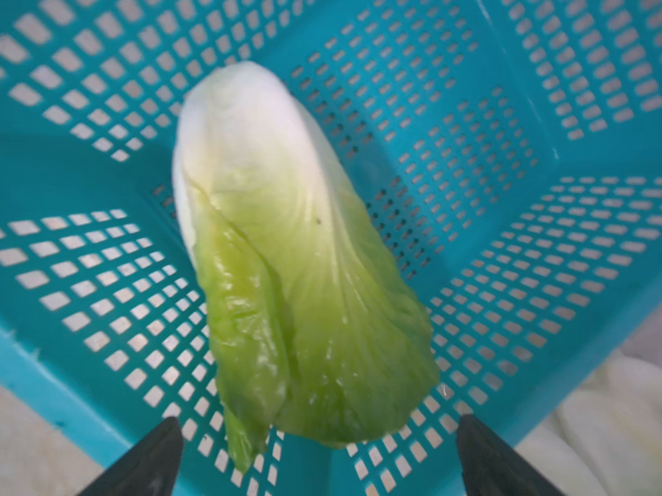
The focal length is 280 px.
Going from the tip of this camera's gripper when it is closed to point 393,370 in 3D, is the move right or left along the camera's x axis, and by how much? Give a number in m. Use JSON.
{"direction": "right", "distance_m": 0.026}

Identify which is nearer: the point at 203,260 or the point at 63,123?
the point at 203,260

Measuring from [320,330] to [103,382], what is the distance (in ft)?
0.27

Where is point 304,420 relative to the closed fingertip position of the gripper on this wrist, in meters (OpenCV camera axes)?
(-0.007, 0.003, 0.004)

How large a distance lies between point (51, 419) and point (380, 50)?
0.24 metres

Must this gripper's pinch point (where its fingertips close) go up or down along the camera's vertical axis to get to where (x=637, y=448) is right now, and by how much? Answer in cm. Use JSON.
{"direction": "down", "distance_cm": 6.3}

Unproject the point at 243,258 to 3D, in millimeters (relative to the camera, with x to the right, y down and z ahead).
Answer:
(-32, 4, 100)

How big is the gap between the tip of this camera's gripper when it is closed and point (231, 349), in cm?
3.9

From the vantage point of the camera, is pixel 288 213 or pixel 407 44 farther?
pixel 407 44

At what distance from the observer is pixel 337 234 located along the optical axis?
10.7 cm

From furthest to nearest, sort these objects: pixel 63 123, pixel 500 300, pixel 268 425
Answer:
pixel 500 300 → pixel 63 123 → pixel 268 425

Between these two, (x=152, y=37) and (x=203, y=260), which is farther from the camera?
(x=152, y=37)

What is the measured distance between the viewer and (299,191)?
0.11 meters

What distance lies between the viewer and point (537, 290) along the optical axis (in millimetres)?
158

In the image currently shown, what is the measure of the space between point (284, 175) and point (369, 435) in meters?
0.10

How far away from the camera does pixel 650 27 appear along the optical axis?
0.14 m

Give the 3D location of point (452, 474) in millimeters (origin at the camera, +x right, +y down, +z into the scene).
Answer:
(54, 95, 122)

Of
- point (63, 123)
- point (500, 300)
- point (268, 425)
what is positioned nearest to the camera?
point (268, 425)

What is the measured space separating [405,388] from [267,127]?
0.11 m

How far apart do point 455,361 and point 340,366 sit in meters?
0.09

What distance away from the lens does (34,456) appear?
184 mm

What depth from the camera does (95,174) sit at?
0.15m

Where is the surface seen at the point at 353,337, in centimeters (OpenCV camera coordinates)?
(0.8, 3.1, 10.1)

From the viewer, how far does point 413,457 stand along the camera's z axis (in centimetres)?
13.7

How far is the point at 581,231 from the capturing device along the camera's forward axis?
16.7 centimetres

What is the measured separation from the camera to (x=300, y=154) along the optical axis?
111 mm

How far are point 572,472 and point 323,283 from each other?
220 millimetres
